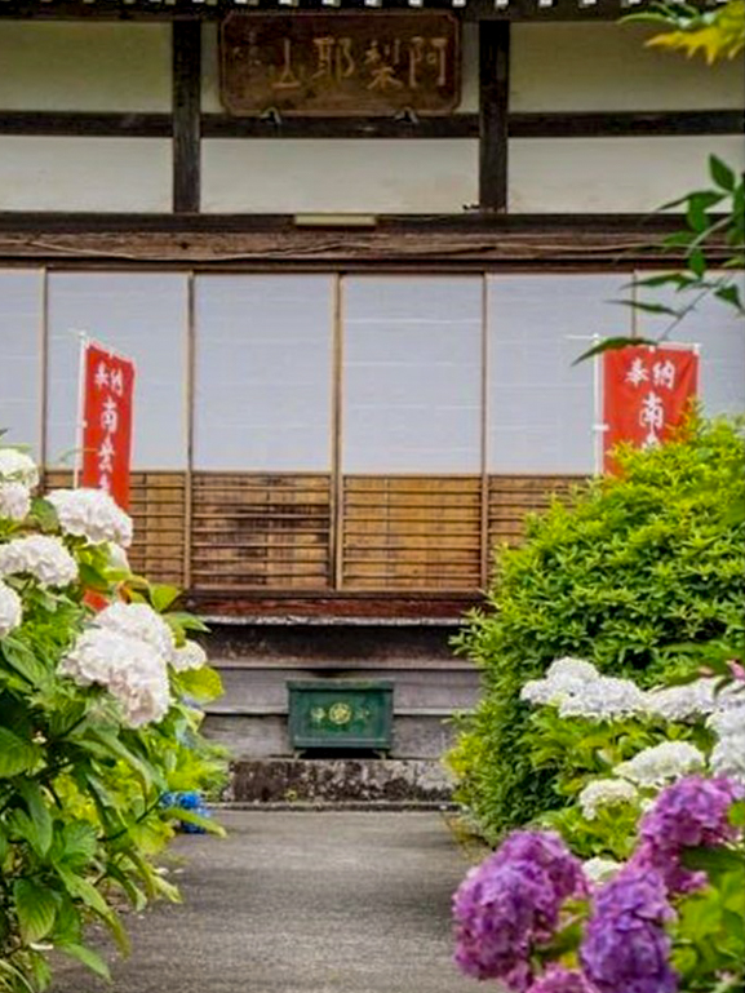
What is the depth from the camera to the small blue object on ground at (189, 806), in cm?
1761.7
